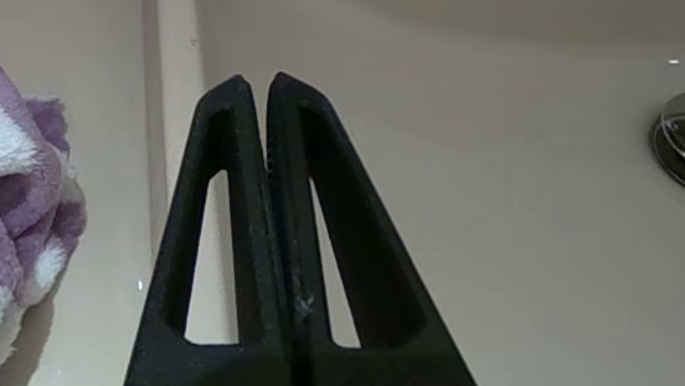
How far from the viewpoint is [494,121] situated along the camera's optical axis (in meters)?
0.463

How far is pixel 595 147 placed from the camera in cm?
47.0

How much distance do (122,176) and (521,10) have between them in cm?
27.8

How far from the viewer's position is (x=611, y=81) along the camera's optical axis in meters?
0.507

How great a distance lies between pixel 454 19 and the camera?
48.7 cm

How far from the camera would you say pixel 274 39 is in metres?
0.433

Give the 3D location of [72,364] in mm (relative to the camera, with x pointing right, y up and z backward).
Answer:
(-92, -59, -266)

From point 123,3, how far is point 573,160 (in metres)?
0.252

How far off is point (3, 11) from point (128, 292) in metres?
0.171

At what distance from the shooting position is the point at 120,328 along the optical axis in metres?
0.278

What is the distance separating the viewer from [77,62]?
355mm

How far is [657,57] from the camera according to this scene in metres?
0.525

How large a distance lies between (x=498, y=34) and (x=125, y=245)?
28.7 centimetres

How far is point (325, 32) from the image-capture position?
1.504ft

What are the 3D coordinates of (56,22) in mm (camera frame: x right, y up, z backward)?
(-138, 82, -369)

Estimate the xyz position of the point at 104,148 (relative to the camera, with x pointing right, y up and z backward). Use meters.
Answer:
(-0.100, 0.018, -0.327)
